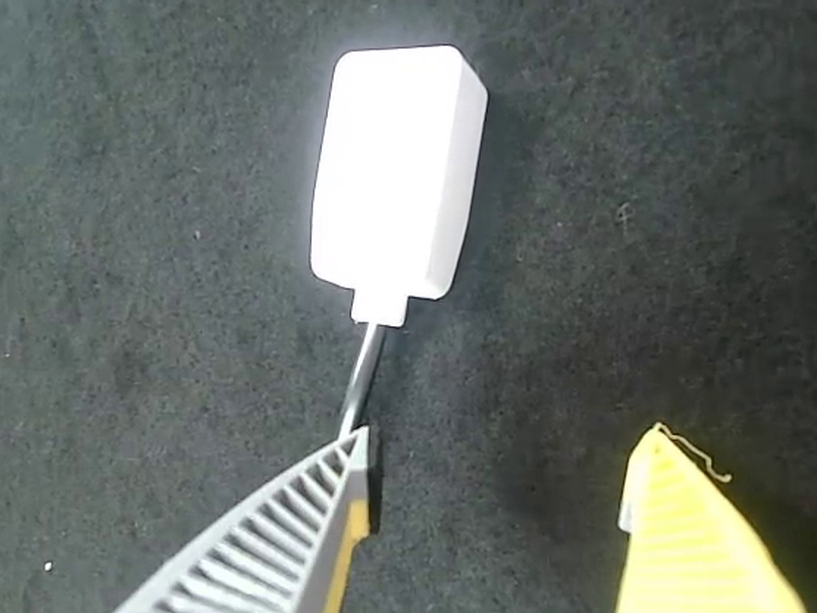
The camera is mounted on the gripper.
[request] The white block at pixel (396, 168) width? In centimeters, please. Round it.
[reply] The width of the white block at pixel (396, 168) is 3 centimeters.
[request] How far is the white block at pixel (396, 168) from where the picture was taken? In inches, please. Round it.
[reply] The distance between the lens and the white block at pixel (396, 168) is 5 inches.
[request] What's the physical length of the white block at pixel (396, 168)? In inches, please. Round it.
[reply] From one end to the other, the white block at pixel (396, 168) is roughly 2 inches.
